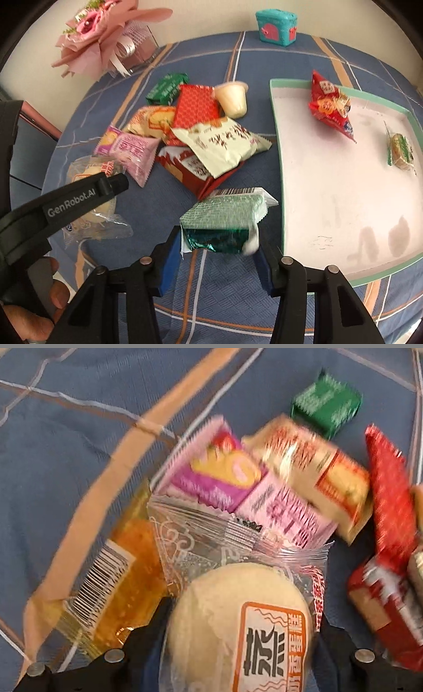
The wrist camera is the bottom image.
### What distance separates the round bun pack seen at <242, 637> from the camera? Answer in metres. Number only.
0.084

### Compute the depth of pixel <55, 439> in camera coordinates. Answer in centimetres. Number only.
21.2

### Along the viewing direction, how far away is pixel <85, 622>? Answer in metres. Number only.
0.120

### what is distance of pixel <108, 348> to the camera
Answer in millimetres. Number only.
269

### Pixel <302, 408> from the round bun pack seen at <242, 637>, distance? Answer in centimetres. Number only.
17.4

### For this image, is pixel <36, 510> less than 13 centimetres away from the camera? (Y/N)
N.

